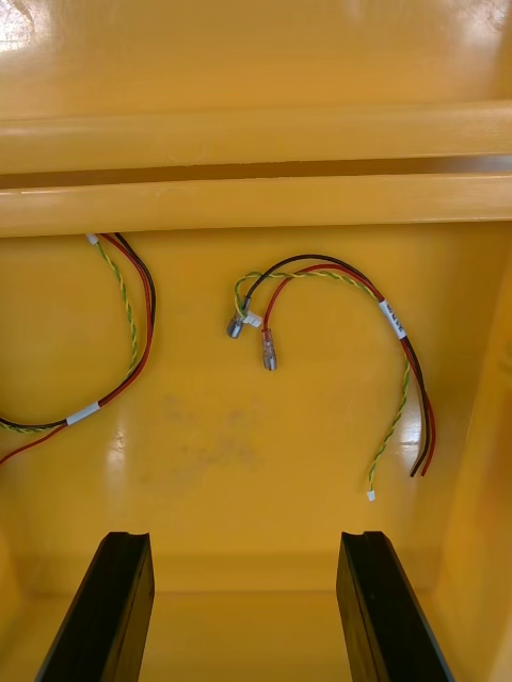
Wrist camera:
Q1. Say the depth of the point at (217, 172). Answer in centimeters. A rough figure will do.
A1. 13

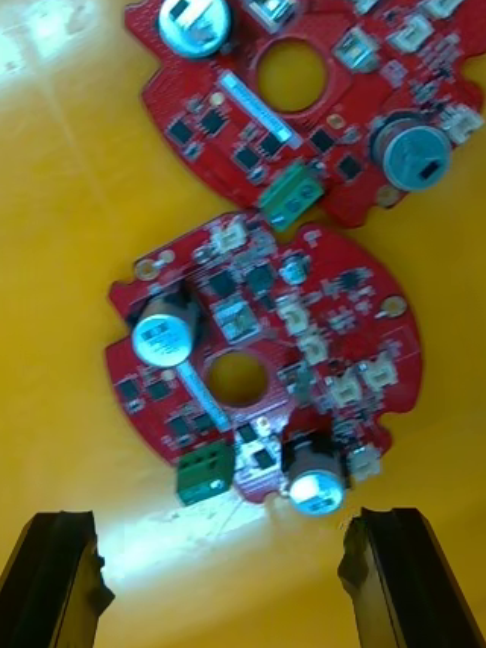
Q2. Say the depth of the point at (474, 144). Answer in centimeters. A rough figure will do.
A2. 17

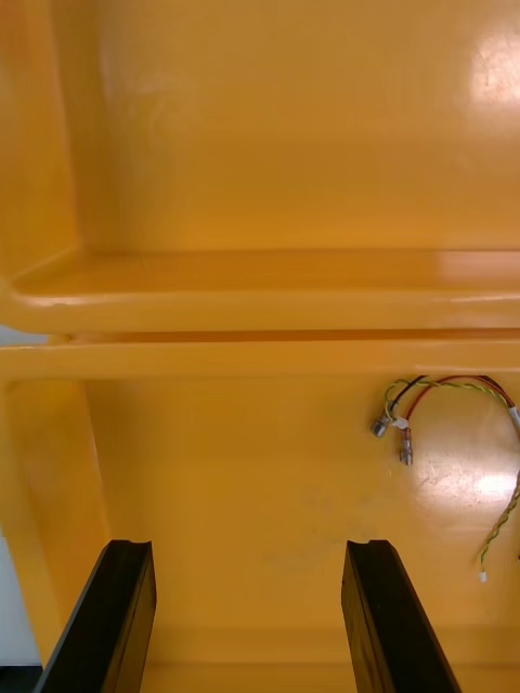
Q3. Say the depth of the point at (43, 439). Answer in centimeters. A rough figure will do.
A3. 19

